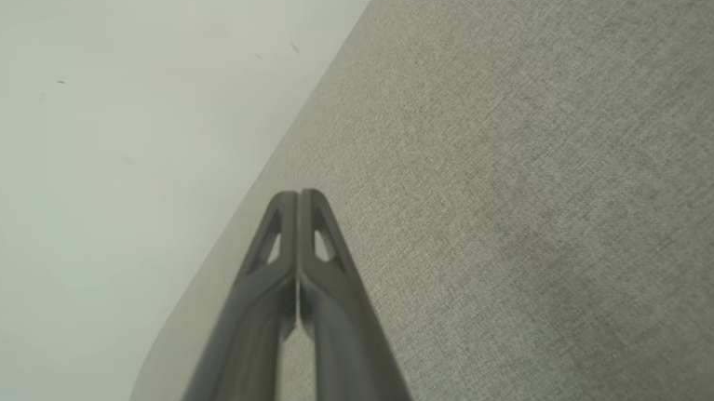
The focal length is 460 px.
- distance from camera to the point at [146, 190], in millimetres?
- 663 mm
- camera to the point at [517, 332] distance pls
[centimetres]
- 17.5 cm
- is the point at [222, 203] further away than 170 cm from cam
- No
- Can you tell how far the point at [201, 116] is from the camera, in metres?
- 0.616 m
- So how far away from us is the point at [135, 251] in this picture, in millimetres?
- 717 mm
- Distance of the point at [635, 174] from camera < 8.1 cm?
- No
